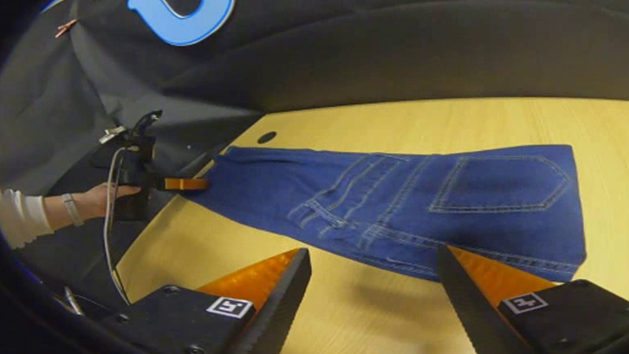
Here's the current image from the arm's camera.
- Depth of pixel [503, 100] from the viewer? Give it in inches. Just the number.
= 12.9
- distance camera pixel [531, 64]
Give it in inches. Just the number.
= 9.8
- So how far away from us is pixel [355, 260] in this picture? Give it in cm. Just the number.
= 25.6
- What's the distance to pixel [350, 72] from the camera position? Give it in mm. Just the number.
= 433
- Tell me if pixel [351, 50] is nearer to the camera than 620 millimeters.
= Yes.
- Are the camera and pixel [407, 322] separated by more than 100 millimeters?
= Yes.
